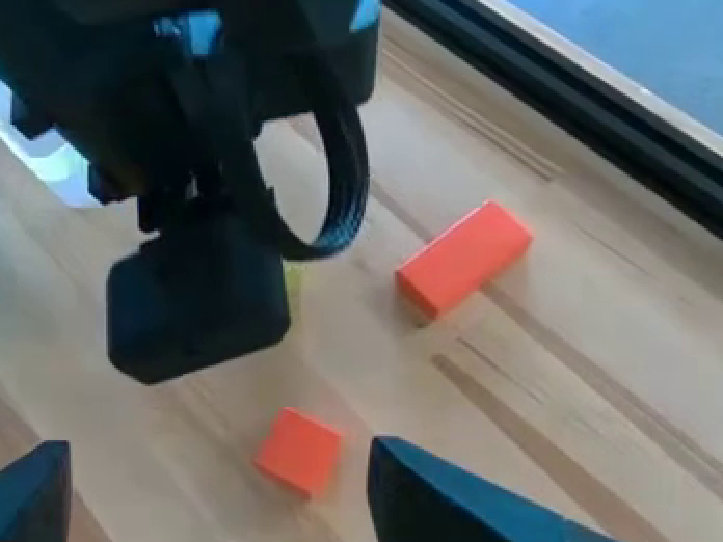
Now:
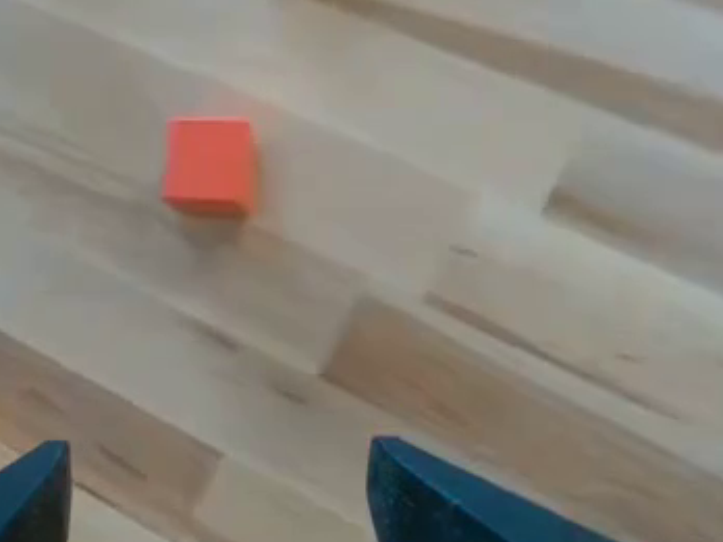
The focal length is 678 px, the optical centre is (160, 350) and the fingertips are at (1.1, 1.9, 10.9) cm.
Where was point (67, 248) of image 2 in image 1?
[161, 457]
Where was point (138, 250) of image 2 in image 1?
[216, 486]
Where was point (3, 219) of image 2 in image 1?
[123, 411]
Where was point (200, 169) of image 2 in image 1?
[291, 455]
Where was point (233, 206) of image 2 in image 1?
[304, 491]
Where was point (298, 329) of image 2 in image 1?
out of view
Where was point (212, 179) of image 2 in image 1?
[297, 466]
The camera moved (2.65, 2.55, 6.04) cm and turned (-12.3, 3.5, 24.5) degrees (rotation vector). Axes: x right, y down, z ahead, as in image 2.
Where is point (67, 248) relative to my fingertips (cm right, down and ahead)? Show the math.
Same point in image 1: (161, 457)
Lens distortion: small
With the camera's turn undone = (161, 457) rotated by (12.3, -3.5, -24.5) degrees = (134, 314)
Parallax in x = 134 − 67 = 67 px
Pixels from centre = 134 − 160 = -26 px
Depth = (focal length × move right − pixels from centre × move ahead) / parallax = (678 × 2.65 − (-26) × 6.04) / 67 = (1796.7 − (-157.04)) / 67 = 1953.74 / 67 = 29.2 cm
Right of the camera = (x − centre x) × depth / focal length = (67 − 160) × 29.2 / 678 = -4.0 cm
Down from the camera = (y − centre y) × depth / focal length = (248 − 350) × 29.2 / 678 = -4.4 cm
From the fingertips = (right, down, depth) − fingertips = (-4.0, -4.4, 29.2) − (1.1, 1.9, 10.9) = (-5.1, -6.3, 18.3) cm
Between the fingers? no
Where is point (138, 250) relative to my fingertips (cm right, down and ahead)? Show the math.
Same point in image 1: (216, 486)
Lens distortion: small
With the camera's turn undone = (216, 486) rotated by (12.3, -3.5, -24.5) degrees = (195, 317)
Parallax in y = 317 − 250 = 67 px
Pixels from centre = 317 − 350 = -33 px
Depth = (focal length × move down − pixels from centre × move ahead) / parallax = (678 × 2.55 − (-33) × 6.04) / 67 = (1728.9 − (-199.32)) / 67 = 1928.22 / 67 = 28.8 cm
Right of the camera = (x − centre x) × depth / focal length = (138 − 160) × 28.8 / 678 = -0.9 cm
Down from the camera = (y − centre y) × depth / focal length = (250 − 350) × 28.8 / 678 = -4.2 cm
From the fingertips = (right, down, depth) − fingertips = (-0.9, -4.2, 28.8) − (1.1, 1.9, 10.9) = (-2.0, -6.1, 17.9) cm
Between the fingers? no
